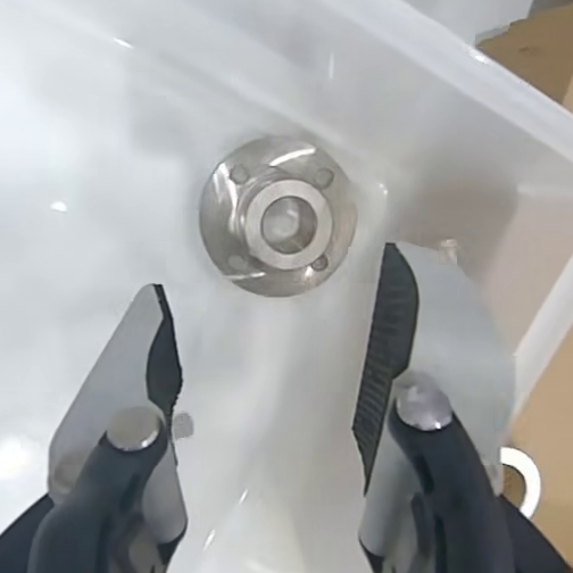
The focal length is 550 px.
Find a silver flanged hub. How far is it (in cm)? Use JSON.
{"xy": [279, 208], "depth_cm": 20.7}
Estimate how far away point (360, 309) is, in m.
0.222
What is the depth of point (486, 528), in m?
0.067
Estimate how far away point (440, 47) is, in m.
0.112
